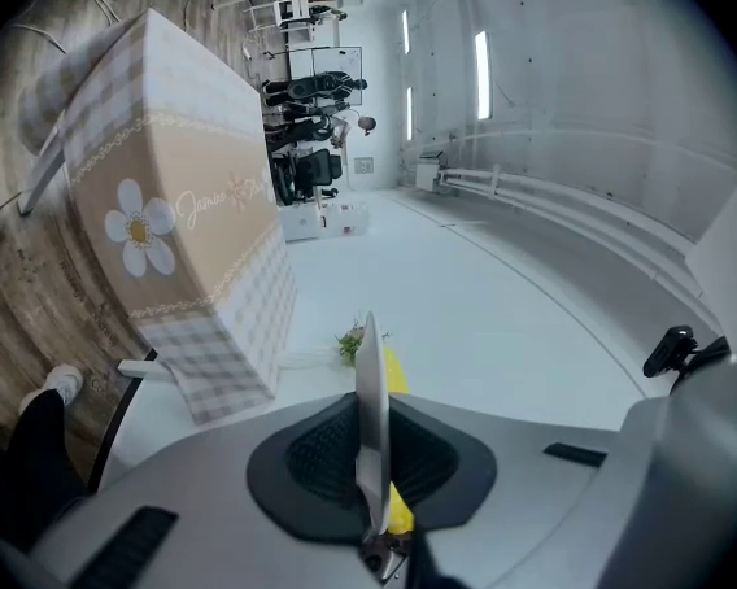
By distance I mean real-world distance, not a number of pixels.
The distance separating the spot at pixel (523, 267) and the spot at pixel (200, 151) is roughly 168 centimeters.
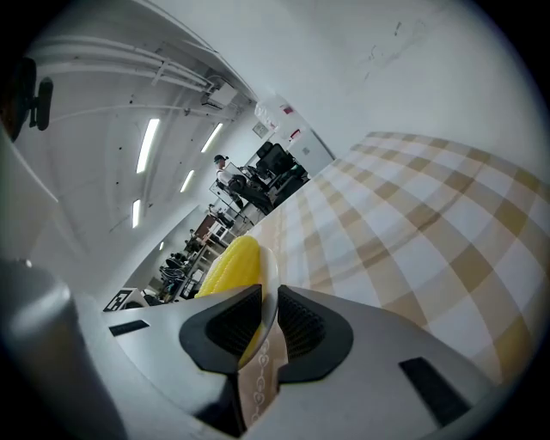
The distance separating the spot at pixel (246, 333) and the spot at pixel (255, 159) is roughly 412 centimeters.
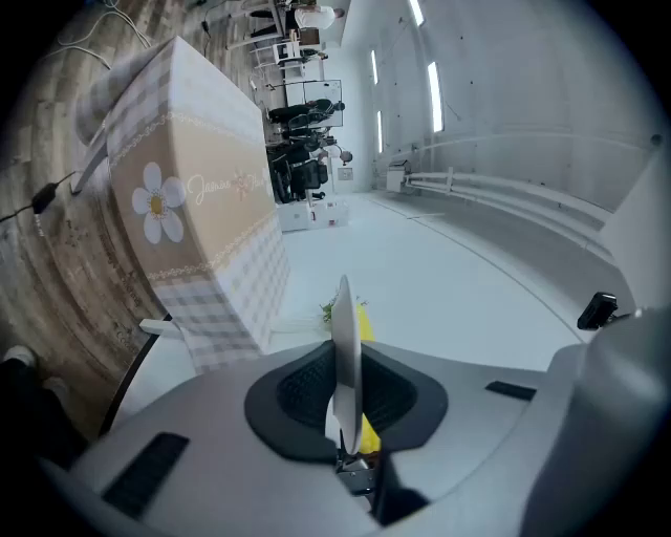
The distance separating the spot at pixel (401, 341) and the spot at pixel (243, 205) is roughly 73 centimeters.
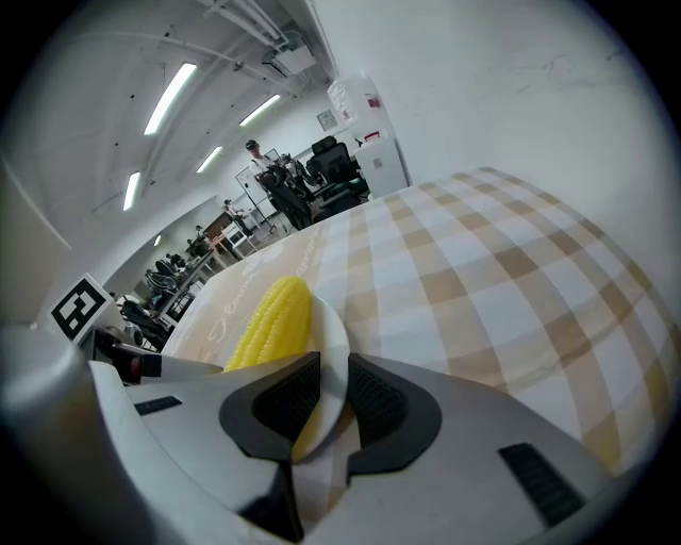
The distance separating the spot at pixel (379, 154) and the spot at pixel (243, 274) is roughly 103 centimeters.
